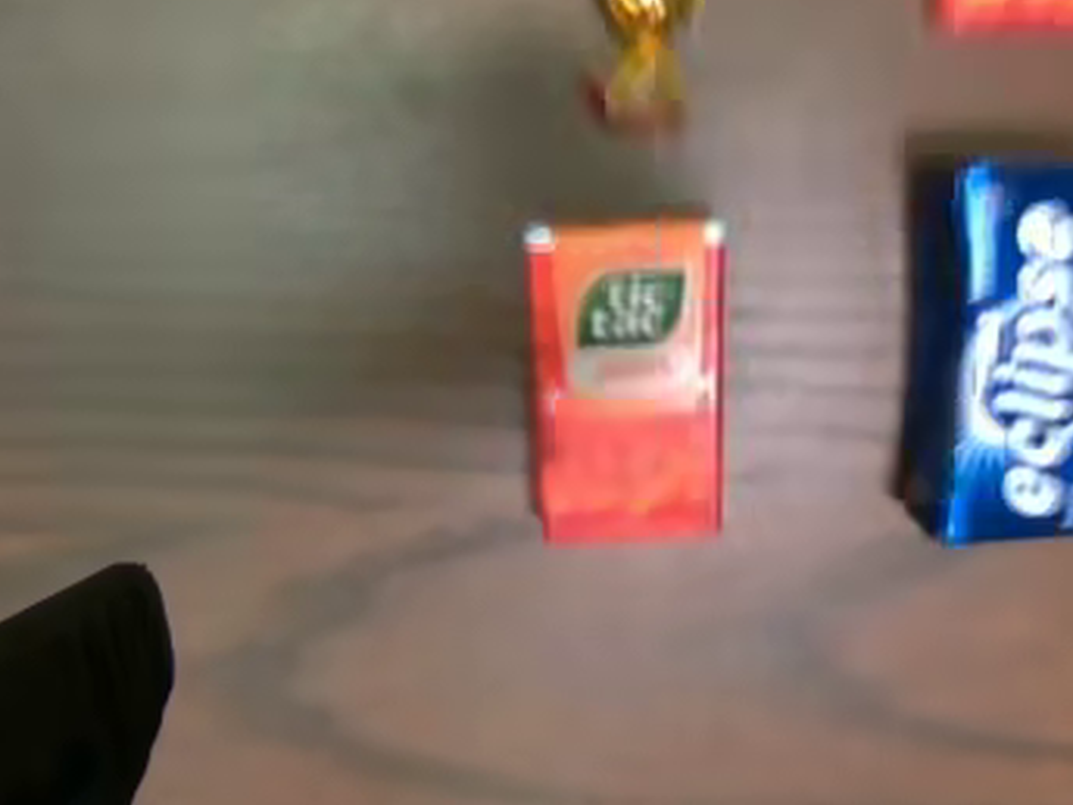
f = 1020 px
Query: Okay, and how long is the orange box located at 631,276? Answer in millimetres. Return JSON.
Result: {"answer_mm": 62}
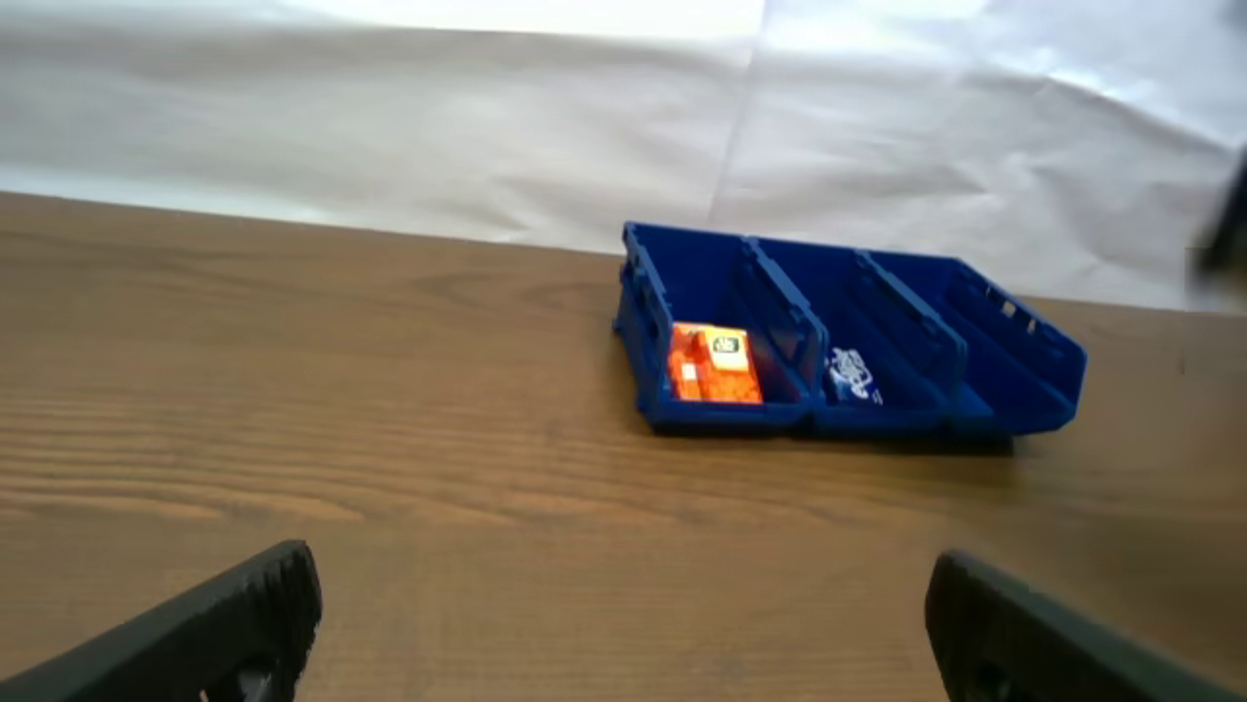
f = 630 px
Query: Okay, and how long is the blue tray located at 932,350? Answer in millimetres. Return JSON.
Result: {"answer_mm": 322}
